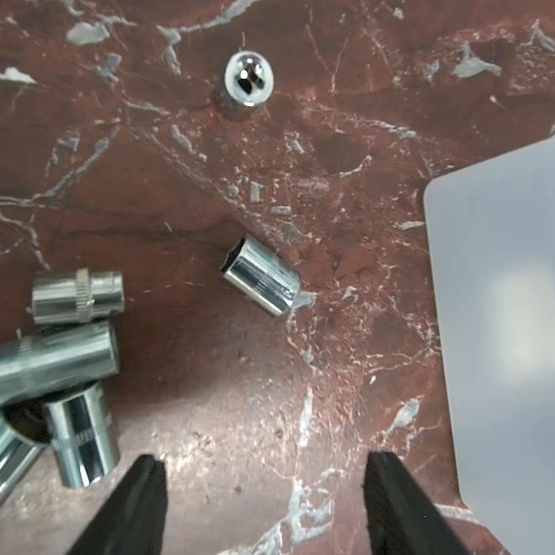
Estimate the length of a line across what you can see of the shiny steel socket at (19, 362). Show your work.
True size ≈ 1.6 cm
Endpoints: (14, 342), (30, 398)
Apparent size = √((30 - 14)² + (398 - 342)²) = 58 px
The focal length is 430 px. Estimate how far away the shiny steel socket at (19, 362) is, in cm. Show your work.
Depth = focal length × true size / apparent size = 430 × 1.6 / 58 = 11.9 cm
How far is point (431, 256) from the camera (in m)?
0.18
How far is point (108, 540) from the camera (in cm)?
6.8
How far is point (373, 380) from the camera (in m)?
0.17
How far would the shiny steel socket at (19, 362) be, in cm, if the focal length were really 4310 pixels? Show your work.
Depth = focal length × true size / apparent size = 4310 × 1.6 / 58 = 118.9 cm
